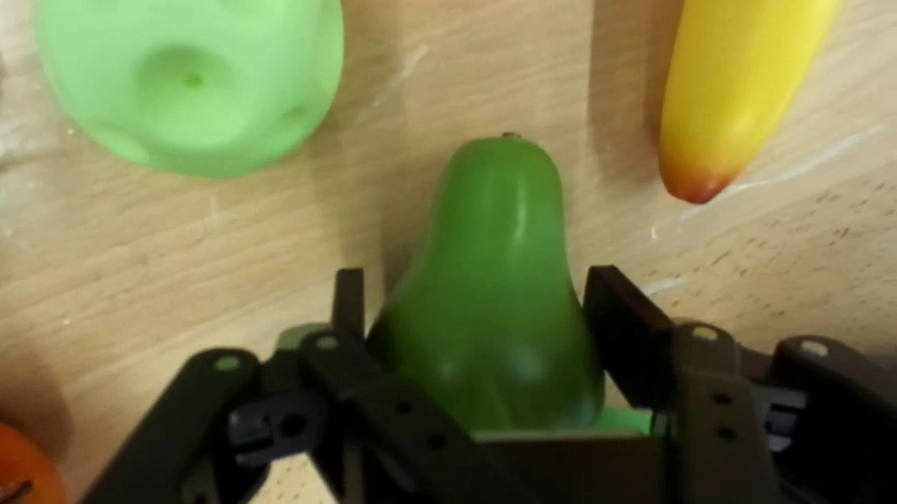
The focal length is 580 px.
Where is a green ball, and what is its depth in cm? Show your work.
Position in the image: (194, 81)
Edge pixels: (53, 88), (336, 88)
Size in the image = 336 - 53 = 283 px
True size ≈ 6.2 cm
Depth = focal length × true size / size in the image = 580 × 6.2 / 283 = 12.7 cm
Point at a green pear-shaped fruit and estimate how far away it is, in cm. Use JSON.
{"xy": [478, 333], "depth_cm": 13.0}
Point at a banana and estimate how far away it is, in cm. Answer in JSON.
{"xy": [748, 40], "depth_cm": 13.5}
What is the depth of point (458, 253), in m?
0.14
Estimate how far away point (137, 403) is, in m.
0.19
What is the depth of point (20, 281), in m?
0.17
